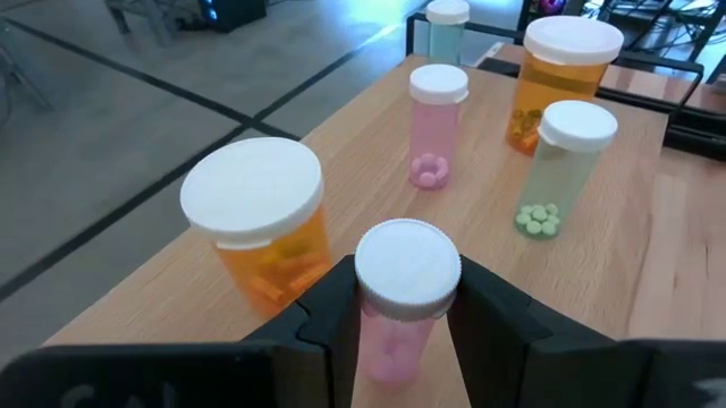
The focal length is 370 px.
What gripper opening do I need for the white cap at 406,254? 26 millimeters
Looking at the picture, what's the actual width of the pink bottle at 439,81? 22 millimeters
What's the distance from my viewpoint to the pink bottle at 439,81? 167 millimeters
I'd like the real length of the pink bottle at 439,81, please. 64 millimeters
Between the white cap at 406,254 and the pink bottle at 439,81, what's the distance? 104 millimeters
How far does the white cap at 406,254 lie from the point of view of this shot? 93 millimeters
